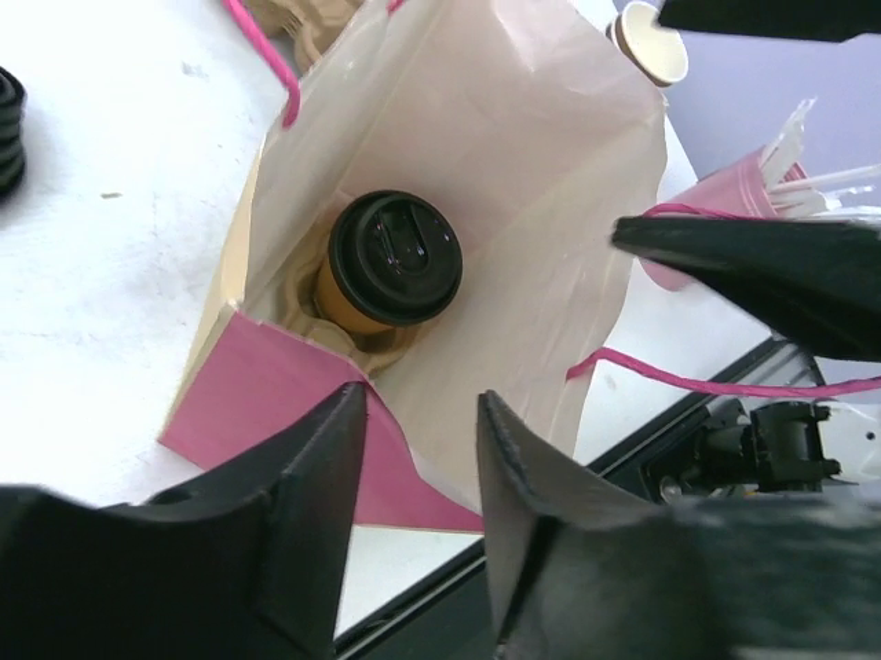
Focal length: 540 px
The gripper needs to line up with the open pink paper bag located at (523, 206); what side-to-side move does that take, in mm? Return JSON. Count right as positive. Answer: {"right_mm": 54}
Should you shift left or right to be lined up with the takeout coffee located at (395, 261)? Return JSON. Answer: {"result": "left"}
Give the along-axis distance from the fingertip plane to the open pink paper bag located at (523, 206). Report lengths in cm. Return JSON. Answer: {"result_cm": 18.6}
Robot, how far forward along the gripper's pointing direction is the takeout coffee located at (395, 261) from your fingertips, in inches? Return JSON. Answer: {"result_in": 6.2}
